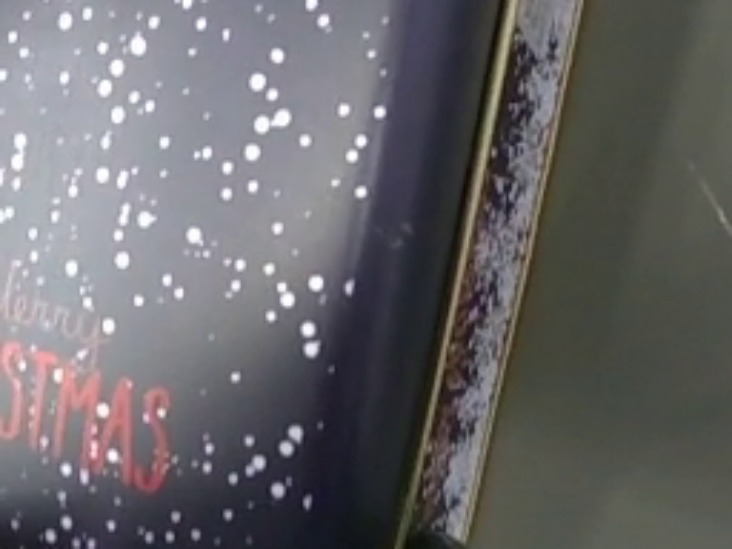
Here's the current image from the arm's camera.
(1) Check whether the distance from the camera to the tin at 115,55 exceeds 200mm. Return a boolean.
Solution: False
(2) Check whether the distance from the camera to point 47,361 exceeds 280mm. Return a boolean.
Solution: False
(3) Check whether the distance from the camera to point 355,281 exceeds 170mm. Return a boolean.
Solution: False
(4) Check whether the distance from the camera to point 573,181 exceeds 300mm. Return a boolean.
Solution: False
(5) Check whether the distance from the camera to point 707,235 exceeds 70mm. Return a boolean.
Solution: True
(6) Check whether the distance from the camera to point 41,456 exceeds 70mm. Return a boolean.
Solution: True
